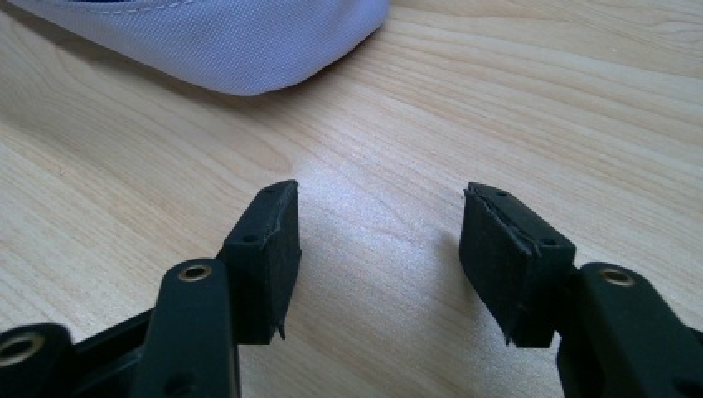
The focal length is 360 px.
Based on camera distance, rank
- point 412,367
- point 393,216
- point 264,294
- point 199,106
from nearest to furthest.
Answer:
point 264,294 < point 412,367 < point 393,216 < point 199,106

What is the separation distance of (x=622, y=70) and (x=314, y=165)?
0.134 meters

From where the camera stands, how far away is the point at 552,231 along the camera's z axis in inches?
2.76

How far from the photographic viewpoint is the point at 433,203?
117mm

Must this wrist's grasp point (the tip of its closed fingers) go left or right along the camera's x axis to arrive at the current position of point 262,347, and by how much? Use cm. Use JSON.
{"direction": "left", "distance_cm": 3.2}

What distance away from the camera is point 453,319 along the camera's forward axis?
0.099 m

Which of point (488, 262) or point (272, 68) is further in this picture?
point (272, 68)

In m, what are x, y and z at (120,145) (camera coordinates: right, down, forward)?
(-0.082, -0.019, 0.127)

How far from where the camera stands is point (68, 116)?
0.439 feet

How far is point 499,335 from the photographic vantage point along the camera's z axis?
0.096 m

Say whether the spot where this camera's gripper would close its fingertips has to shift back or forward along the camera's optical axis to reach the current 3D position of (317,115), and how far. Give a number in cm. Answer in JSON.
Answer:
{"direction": "forward", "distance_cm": 2.3}

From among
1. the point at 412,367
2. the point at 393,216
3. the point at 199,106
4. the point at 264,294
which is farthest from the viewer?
the point at 199,106

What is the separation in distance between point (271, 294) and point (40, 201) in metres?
0.099

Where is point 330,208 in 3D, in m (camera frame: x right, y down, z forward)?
(-0.006, 0.003, 0.116)

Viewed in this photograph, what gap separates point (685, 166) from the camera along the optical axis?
124 millimetres

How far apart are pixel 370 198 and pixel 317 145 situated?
0.028 metres

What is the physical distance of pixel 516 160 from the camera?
125 millimetres

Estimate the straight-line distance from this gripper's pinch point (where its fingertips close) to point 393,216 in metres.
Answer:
0.005

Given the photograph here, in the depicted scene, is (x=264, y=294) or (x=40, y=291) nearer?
(x=264, y=294)

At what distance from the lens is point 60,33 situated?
6.18 inches

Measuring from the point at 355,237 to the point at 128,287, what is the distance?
6.7cm

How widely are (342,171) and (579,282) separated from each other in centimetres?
7.7

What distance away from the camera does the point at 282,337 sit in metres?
0.092

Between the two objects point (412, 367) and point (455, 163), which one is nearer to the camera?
point (412, 367)

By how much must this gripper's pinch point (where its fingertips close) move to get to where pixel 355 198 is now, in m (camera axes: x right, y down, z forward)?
(-0.007, -0.007, 0.005)

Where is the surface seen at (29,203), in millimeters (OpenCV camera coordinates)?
(-104, 1, 116)

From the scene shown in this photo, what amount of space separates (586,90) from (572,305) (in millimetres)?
112
